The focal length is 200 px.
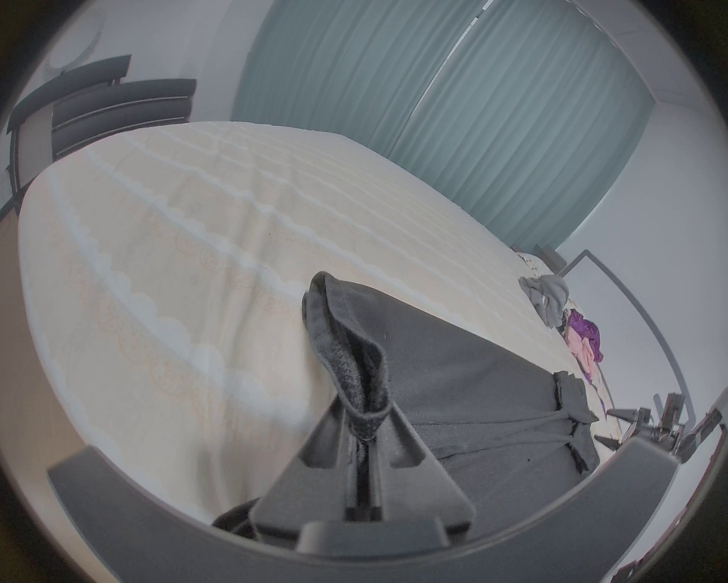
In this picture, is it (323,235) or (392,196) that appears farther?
(392,196)

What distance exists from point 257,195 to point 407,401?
0.251m

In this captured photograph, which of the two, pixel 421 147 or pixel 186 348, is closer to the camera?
pixel 186 348

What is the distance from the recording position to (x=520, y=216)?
4.286ft

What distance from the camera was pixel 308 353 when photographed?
11.7cm

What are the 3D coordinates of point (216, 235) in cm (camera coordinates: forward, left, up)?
(13.7, 12.1, 4.7)

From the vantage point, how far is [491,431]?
0.449 feet

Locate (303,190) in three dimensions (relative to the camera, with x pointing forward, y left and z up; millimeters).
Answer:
(254, 84, 143)

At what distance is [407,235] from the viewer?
0.316m

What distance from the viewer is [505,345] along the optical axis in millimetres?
243

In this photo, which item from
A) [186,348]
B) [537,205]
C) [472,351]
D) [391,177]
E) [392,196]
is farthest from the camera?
[537,205]

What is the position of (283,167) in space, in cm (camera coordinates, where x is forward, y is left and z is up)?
(28.0, 13.3, 20.6)

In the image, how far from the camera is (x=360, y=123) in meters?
1.198

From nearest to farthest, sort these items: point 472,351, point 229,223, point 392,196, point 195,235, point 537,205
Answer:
point 195,235 < point 229,223 < point 472,351 < point 392,196 < point 537,205

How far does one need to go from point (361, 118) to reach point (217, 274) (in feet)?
5.455

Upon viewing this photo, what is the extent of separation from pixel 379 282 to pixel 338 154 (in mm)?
534

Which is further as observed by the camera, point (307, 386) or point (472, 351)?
point (472, 351)

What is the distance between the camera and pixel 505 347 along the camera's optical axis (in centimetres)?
23.9

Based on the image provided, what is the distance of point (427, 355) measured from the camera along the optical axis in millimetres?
155

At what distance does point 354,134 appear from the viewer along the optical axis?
1.261 m

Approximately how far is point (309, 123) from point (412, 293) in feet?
5.816

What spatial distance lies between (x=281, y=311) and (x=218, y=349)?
0.047 metres

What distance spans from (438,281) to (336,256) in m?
0.149
